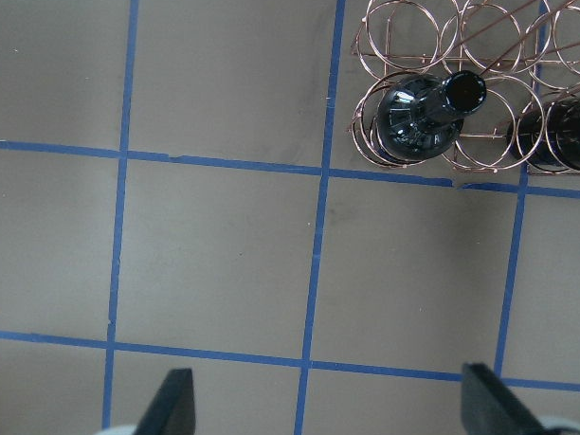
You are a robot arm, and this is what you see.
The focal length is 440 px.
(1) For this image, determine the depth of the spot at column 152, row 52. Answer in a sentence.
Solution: Looking through the camera, the spot at column 152, row 52 is about 51.8 centimetres away.
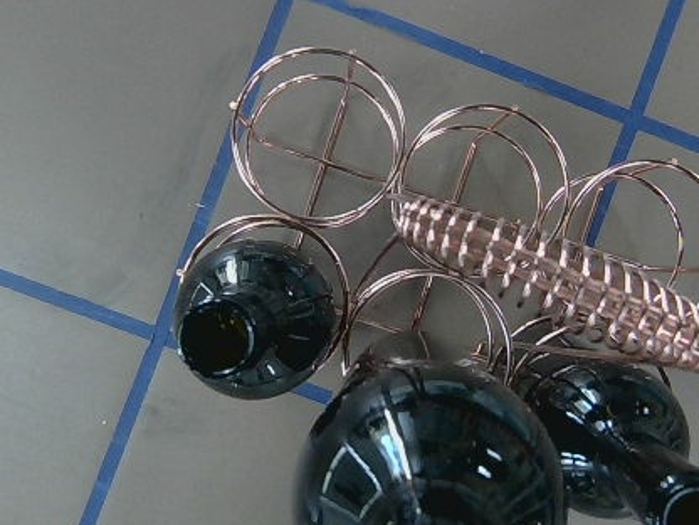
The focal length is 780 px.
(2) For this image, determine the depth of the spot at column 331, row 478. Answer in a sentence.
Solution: Looking through the camera, the spot at column 331, row 478 is about 19.9 centimetres away.
